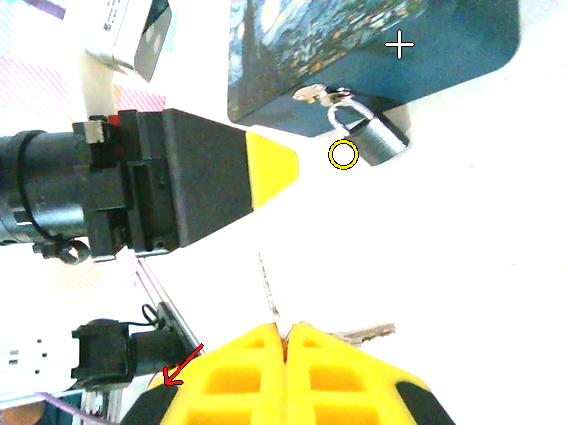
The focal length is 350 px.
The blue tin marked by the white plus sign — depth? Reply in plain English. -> About 15 cm.
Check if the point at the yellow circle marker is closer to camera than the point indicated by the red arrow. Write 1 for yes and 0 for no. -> 0
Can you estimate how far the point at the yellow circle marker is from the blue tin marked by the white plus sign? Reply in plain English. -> 12 cm or so.
